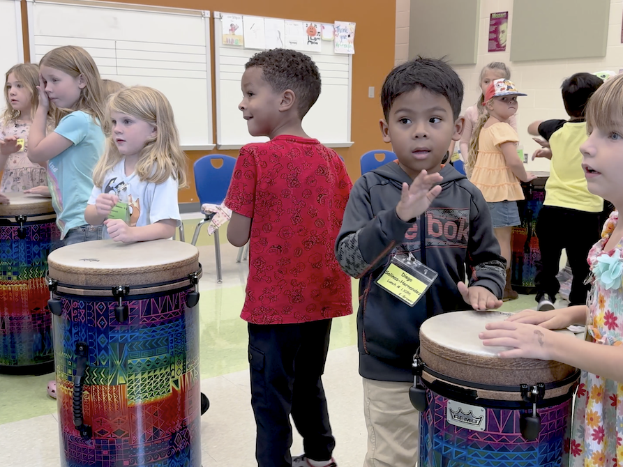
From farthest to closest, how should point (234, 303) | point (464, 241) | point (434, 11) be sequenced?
1. point (434, 11)
2. point (234, 303)
3. point (464, 241)

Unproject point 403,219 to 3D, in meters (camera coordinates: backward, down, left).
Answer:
(-1.11, -0.02, -0.16)

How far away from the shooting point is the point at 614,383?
1.08 m

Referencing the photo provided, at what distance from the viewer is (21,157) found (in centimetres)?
298

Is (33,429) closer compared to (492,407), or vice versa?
(492,407)

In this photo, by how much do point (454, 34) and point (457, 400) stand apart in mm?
7056

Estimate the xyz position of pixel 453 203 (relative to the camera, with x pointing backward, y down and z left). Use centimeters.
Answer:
(-133, -6, -29)

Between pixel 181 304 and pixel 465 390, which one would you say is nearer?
pixel 465 390

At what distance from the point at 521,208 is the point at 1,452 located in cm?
301

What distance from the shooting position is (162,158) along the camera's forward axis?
1.94m

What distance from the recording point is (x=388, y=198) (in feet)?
4.32

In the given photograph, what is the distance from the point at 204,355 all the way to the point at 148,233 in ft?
3.79

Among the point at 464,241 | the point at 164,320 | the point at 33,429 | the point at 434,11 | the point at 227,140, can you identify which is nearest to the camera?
the point at 464,241

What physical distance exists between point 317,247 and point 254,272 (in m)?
0.17

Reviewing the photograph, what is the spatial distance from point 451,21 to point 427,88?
6.74 metres

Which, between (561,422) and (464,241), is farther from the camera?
(464,241)

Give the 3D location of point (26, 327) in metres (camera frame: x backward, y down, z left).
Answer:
(-2.58, 0.37, 1.12)

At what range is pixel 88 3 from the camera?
5583 millimetres

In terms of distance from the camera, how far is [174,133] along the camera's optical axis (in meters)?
2.02

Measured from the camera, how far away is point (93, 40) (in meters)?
5.68

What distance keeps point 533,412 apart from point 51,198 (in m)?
2.05

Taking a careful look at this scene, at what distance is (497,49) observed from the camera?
7.00 m

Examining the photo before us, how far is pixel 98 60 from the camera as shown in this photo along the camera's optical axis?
18.8 feet
